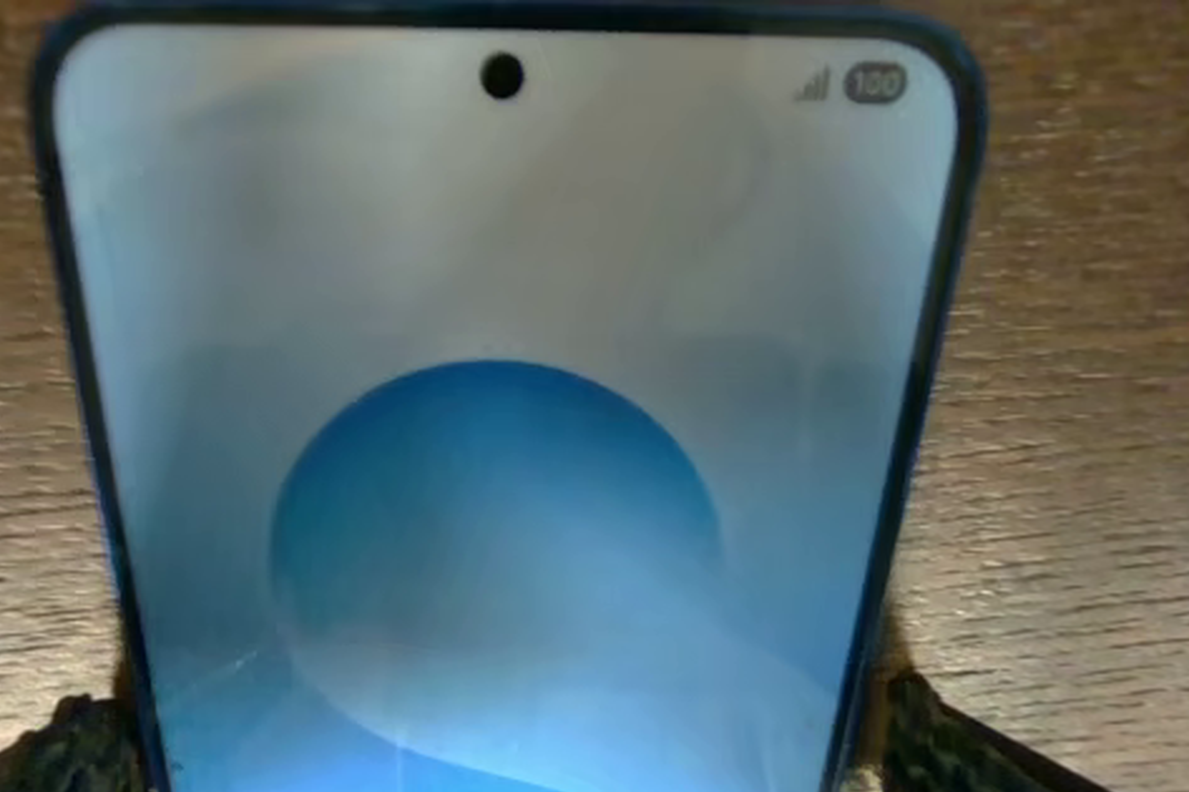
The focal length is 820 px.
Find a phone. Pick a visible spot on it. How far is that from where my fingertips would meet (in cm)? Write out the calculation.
Where the fingertips would meet: pixel (512, 743), depth ≈ 9.5 cm
Phone: pixel (509, 260), depth ≈ 7.3 cm
Ahead = object depth − fingertip depth = 7.3 − 9.5 = -2.2 cm
Right of the fingertips ≈ 0.0 cm
Down from the fingertips ≈ -5.1 cm
Distance = √(ahead² + right² + down²) = √((-2.2)² + 0.0² + (-5.1)²) = 5.6 cm
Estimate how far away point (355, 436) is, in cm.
7.9
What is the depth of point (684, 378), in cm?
7.8
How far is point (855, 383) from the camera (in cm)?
7.9
